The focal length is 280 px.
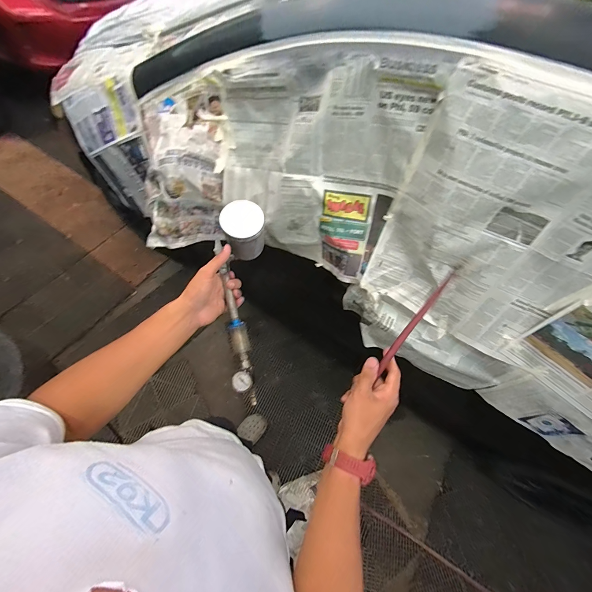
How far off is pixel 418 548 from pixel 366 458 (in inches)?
49.90

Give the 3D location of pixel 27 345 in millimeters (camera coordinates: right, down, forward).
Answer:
(-1423, 265, 1500)

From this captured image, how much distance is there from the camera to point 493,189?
0.560 meters

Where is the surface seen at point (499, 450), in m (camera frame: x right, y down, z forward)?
(0.970, 0.737, 1.347)

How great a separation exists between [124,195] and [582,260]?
1702 millimetres

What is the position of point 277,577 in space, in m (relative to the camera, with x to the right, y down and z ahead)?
(-0.022, 0.331, 0.332)

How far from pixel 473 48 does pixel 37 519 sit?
2.674 feet

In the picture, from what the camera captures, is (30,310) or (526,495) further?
(30,310)

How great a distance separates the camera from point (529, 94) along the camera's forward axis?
48.1 cm

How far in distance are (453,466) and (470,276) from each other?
1.267m

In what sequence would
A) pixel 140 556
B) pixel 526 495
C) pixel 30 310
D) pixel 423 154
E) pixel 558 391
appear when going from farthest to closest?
pixel 30 310 > pixel 526 495 > pixel 558 391 > pixel 423 154 > pixel 140 556

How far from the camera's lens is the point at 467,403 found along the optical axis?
4.642 ft

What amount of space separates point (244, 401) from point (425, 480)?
974mm

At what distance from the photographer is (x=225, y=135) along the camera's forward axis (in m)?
0.811

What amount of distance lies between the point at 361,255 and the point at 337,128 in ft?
1.018

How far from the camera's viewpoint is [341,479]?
15.72 inches

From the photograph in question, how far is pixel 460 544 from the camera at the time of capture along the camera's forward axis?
1.295m

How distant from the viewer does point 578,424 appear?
741 millimetres

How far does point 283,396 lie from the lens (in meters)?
1.501

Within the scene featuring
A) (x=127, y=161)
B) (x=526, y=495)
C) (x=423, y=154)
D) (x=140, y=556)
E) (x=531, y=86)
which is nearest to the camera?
(x=140, y=556)

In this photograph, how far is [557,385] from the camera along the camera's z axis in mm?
724

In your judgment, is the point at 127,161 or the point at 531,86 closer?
the point at 531,86

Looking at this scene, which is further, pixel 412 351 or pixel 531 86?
pixel 412 351
